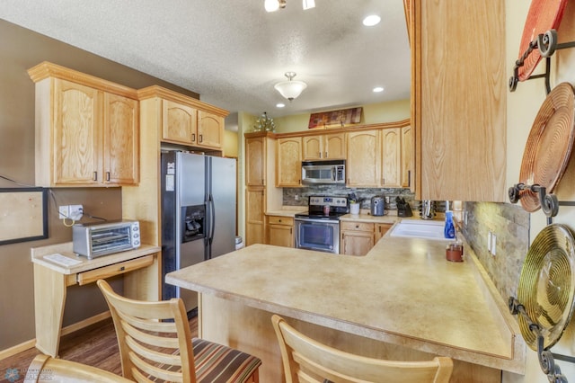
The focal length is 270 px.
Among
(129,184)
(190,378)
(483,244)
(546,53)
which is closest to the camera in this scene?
(546,53)

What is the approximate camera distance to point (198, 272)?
58.1 inches

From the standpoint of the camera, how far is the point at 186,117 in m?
3.04

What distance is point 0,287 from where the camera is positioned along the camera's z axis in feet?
7.15

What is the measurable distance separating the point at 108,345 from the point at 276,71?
317 centimetres

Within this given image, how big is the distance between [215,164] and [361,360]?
2.81 m

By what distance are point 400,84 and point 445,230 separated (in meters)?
2.05

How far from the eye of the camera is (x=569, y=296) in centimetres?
49

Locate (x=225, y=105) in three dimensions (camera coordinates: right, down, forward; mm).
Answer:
(-1003, -1398, 4434)

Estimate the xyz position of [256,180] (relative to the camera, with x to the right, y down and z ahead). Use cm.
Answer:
(-54, -20, 476)

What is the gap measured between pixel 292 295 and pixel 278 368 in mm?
514

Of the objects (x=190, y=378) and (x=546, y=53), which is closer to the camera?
(x=546, y=53)

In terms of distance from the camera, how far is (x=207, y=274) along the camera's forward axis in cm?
145

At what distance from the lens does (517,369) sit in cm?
77

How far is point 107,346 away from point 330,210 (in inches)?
133

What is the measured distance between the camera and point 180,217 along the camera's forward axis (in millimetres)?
2742

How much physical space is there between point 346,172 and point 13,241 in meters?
3.87

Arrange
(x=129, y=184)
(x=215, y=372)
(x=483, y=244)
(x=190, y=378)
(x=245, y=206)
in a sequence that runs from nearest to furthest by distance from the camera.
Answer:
1. (x=190, y=378)
2. (x=215, y=372)
3. (x=483, y=244)
4. (x=129, y=184)
5. (x=245, y=206)

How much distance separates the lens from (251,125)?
505 centimetres

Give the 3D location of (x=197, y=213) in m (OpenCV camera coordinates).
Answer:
(-0.98, 0.24, 2.95)

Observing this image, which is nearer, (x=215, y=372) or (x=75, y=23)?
(x=215, y=372)

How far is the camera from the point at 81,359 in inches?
86.7

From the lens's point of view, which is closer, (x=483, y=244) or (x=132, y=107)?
(x=483, y=244)
